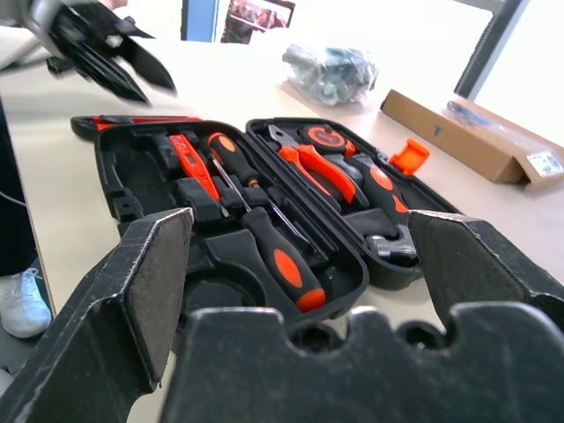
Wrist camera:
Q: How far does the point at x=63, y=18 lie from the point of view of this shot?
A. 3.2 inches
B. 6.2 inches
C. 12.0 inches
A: C. 12.0 inches
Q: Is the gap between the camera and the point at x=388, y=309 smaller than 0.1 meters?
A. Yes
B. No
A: B. No
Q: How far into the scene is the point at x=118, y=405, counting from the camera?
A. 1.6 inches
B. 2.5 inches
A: B. 2.5 inches
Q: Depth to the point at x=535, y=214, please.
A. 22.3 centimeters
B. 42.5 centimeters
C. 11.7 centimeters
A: B. 42.5 centimeters
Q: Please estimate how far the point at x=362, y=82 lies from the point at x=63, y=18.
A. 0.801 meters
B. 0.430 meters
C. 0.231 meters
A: B. 0.430 meters
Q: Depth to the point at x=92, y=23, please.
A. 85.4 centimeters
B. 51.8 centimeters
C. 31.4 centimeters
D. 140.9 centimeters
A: C. 31.4 centimeters
